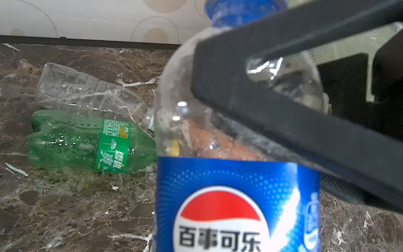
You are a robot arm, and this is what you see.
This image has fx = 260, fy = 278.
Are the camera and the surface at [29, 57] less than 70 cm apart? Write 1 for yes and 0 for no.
1

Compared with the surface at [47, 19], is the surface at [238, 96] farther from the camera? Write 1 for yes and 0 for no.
0

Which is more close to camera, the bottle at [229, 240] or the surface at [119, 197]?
the bottle at [229, 240]

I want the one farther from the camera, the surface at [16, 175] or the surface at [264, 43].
the surface at [16, 175]

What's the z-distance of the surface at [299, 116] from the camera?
5.9 cm

